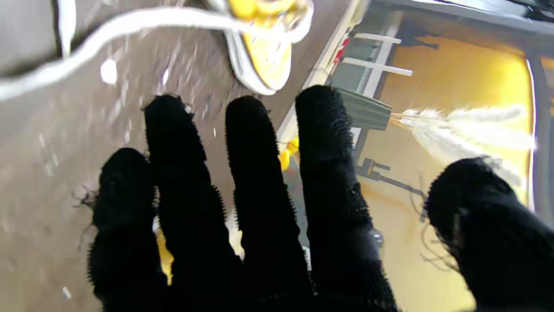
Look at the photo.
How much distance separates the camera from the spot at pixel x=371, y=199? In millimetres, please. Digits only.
603
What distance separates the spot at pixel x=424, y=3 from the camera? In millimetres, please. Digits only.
926
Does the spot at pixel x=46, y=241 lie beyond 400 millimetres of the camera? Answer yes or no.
No.
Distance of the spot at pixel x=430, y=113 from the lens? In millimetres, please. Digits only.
720
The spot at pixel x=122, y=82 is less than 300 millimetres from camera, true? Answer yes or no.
Yes.
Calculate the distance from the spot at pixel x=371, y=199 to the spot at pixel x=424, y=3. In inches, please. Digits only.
28.3
